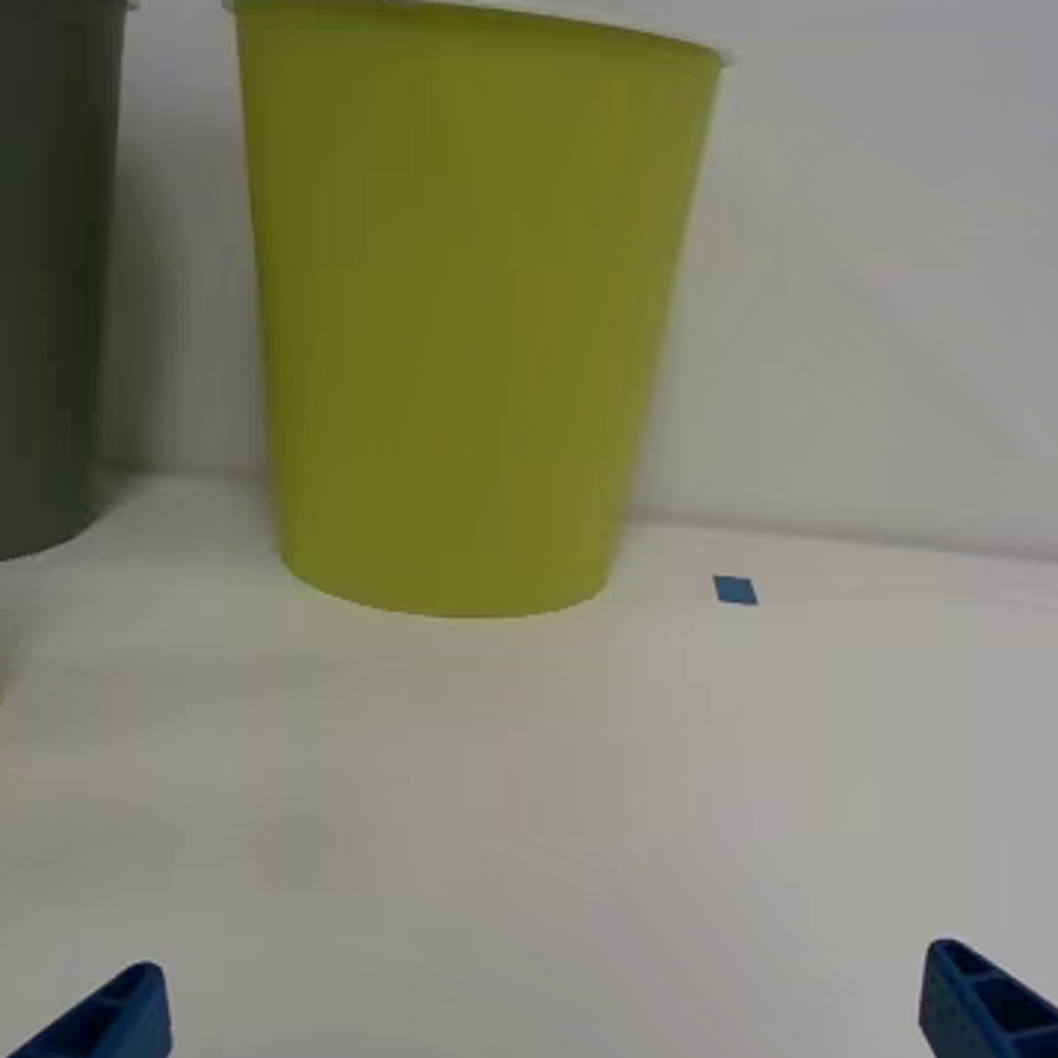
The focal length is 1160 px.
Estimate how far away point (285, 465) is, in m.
0.504
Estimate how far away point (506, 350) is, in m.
0.444
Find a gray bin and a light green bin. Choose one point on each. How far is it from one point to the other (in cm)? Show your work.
Gray bin: pixel (19, 104), depth ≈ 42.5 cm
Light green bin: pixel (465, 276), depth ≈ 42.8 cm
Offset in the image plane ≈ 17.7 cm
Depth offset = 42.8 − 42.5 = 0.3 cm
Distance = √(offset in the image plane² + depth offset²) = √(17.7² + 0.3²) = 17.7 cm
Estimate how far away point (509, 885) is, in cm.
32.0
